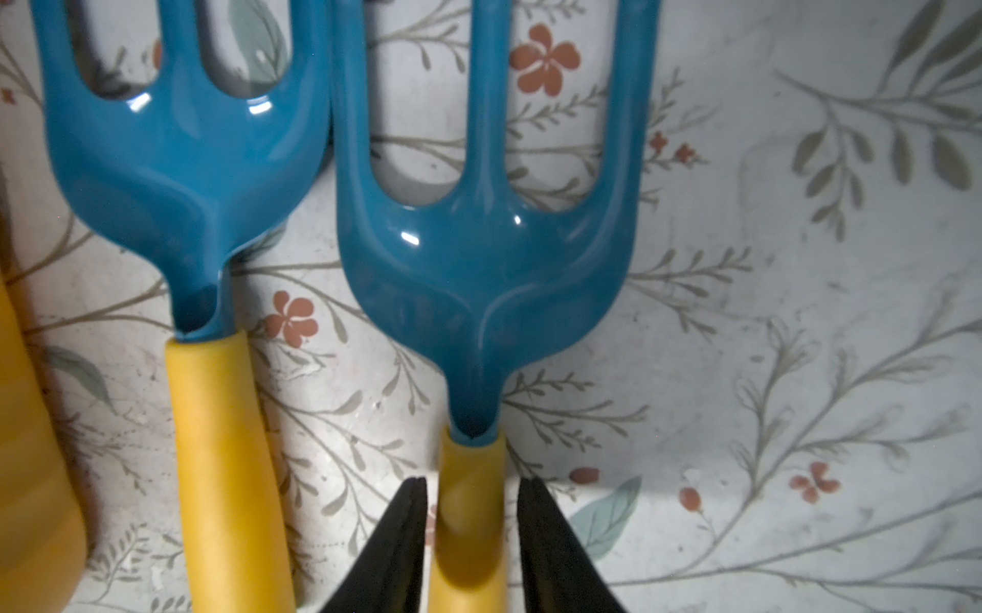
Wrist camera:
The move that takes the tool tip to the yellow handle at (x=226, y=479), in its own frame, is 6.8 cm to the left, 0.6 cm up and 0.0 cm back.
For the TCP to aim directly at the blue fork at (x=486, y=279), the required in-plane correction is 0.1 cm to the right and 5.3 cm up.
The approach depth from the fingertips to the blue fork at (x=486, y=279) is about 1.9 cm.
